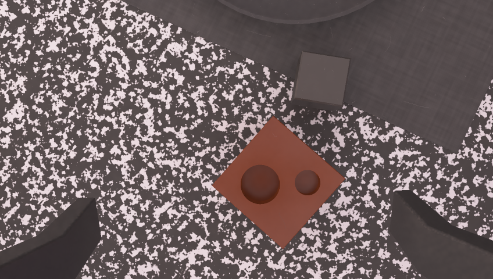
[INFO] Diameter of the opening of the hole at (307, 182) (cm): 1.9
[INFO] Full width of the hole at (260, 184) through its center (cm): 2.9
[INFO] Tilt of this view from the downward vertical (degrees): 3
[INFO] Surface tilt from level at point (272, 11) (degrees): 34
